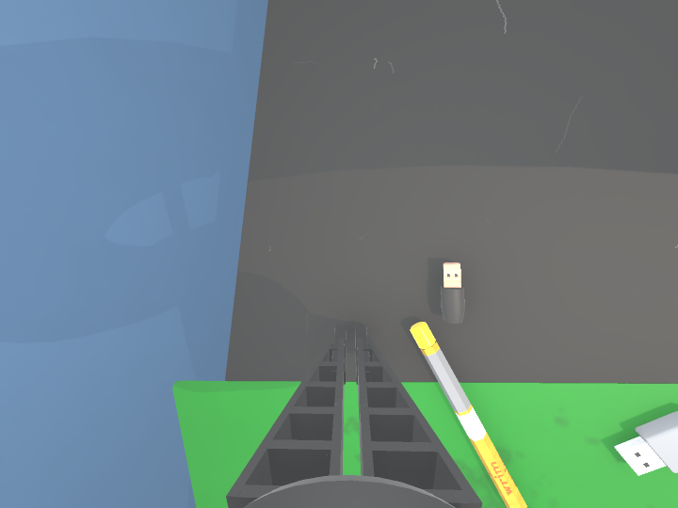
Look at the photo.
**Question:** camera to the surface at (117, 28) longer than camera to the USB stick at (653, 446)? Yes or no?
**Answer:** yes

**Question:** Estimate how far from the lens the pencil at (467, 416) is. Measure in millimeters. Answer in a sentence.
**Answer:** In this image, the depth of the pencil at (467, 416) is roughly 146 millimeters.

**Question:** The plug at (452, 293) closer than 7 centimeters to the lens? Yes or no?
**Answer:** no

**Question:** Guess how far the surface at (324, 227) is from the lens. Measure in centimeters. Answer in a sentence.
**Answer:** Seen from the camera, the surface at (324, 227) lies at a depth of 17.1 centimeters.

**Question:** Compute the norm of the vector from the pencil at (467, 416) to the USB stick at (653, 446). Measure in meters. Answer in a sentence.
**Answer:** The direct distance between the pencil at (467, 416) and the USB stick at (653, 446) works out to 0.075 meters.

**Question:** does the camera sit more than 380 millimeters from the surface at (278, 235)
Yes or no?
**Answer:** no

